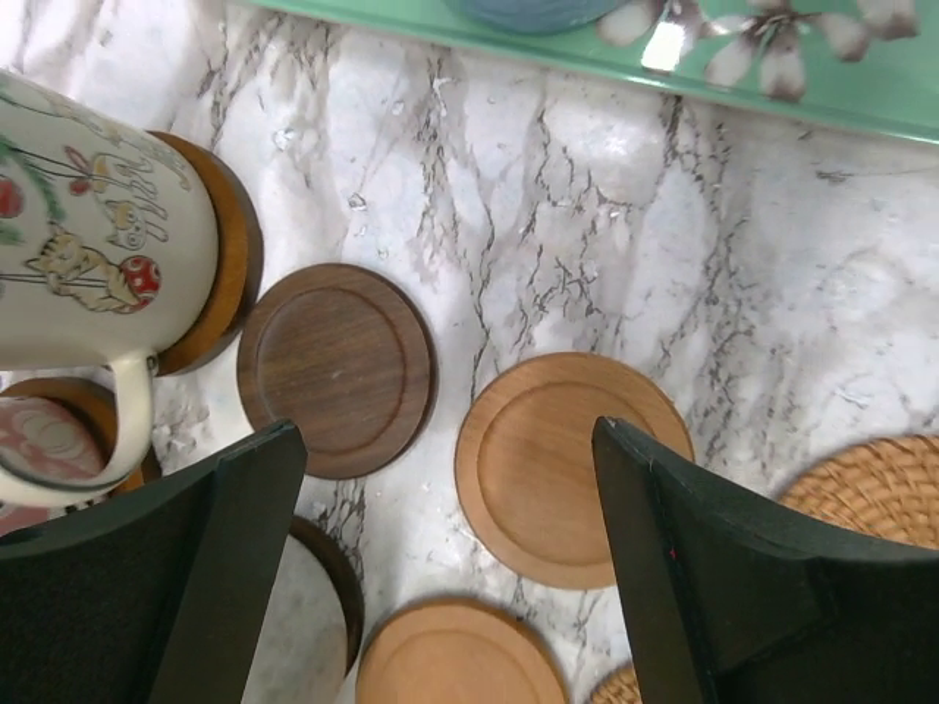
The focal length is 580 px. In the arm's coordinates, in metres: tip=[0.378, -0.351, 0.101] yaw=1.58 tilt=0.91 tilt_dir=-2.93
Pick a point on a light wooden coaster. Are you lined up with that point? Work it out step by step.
Light wooden coaster: at (525, 480)
Going straight down, the gripper lands at: (503, 410)
Gap right in the picture ≈ 0.008 m
Gap up in the picture ≈ -0.027 m
Picture right, in the arm's axes = (cos(yaw), sin(yaw)) = (cos(1.58), sin(1.58)) = (-0.009, 1.000)
Picture up, in the arm's axes = (-sin(yaw), cos(yaw)) = (-1.000, -0.009)
Move = gap right × picture right + gap up × picture up = 0.008 × (-0.009, 1.000) + (-0.027) × (-1.000, -0.009) = (0.027, 0.008) m
Target = tip + move = (0.378, -0.351) + (0.027, 0.008) = (0.405, -0.343) m
Distance to move = √(0.027² + 0.008²) = 0.028 m
Lined up (within 0.02 m)? 0.028 ≥ 0.02, so no
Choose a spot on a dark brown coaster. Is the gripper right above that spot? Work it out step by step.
Dark brown coaster: at (324, 549)
Going straight down, the gripper lands at: (503, 410)
Gap right in the picture ≈ -0.078 m
Gap up in the picture ≈ -0.060 m
Picture right, in the arm's axes = (cos(yaw), sin(yaw)) = (cos(1.58), sin(1.58)) = (-0.009, 1.000)
Picture up, in the arm's axes = (-sin(yaw), cos(yaw)) = (-1.000, -0.009)
Move = gap right × picture right + gap up × picture up = -0.078 × (-0.009, 1.000) + (-0.060) × (-1.000, -0.009) = (0.061, -0.077) m
Target = tip + move = (0.378, -0.351) + (0.061, -0.077) = (0.439, -0.428) m
Distance to move = √(0.061² + (-0.077)²) = 0.098 m
Lined up (within 0.02 m)? 0.098 ≥ 0.02, so no
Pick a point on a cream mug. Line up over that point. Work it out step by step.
Cream mug: at (109, 235)
Going straight down, the gripper lands at: (503, 410)
Gap right in the picture ≈ -0.118 m
Gap up in the picture ≈ 0.060 m
Picture right, in the arm's axes = (cos(yaw), sin(yaw)) = (cos(1.58), sin(1.58)) = (-0.009, 1.000)
Picture up, in the arm's axes = (-sin(yaw), cos(yaw)) = (-1.000, -0.009)
Move = gap right × picture right + gap up × picture up = -0.118 × (-0.009, 1.000) + 0.060 × (-1.000, -0.009) = (-0.059, -0.119) m
Target = tip + move = (0.378, -0.351) + (-0.059, -0.119) = (0.319, -0.470) m
Distance to move = √((-0.059)² + (-0.119)²) = 0.133 m
Lined up before moving (within 0.02 m)? 0.133 ≥ 0.02, so no
